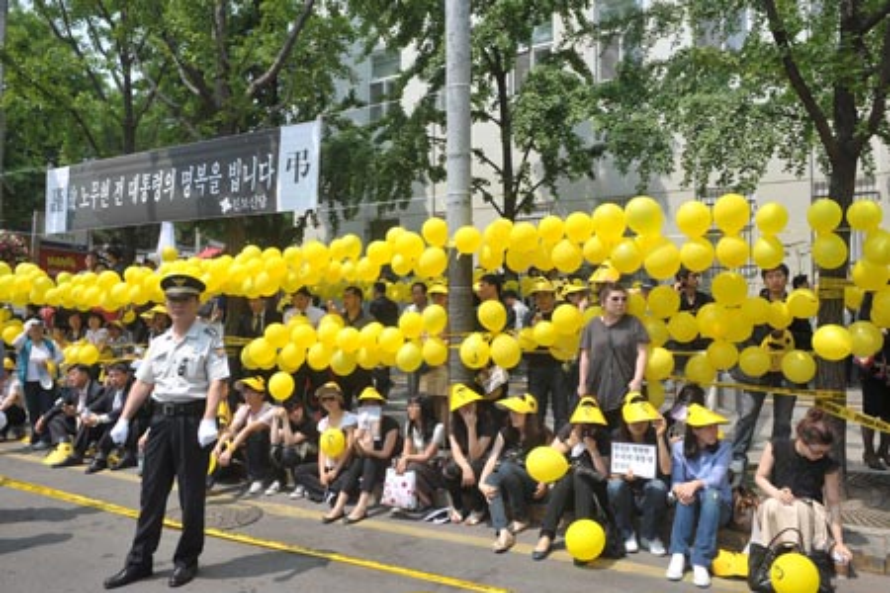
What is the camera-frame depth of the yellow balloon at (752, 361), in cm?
554.3
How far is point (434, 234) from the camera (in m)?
6.590
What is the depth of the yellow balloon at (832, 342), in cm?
506.2
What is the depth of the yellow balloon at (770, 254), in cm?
540.6
